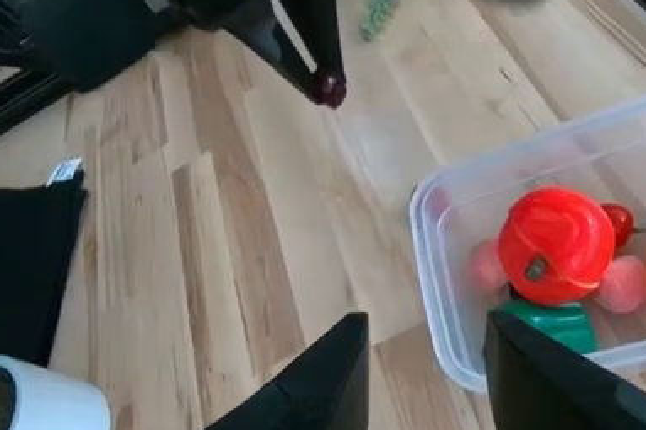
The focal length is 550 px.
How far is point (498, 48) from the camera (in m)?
0.438
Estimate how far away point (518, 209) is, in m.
0.281
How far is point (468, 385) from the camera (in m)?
0.245
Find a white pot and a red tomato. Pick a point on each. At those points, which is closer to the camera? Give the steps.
White pot: pixel (61, 407), depth ≈ 37.2 cm
Red tomato: pixel (557, 236), depth ≈ 26.7 cm
Comparison: 26.7 < 37.2
Closer to the camera: red tomato
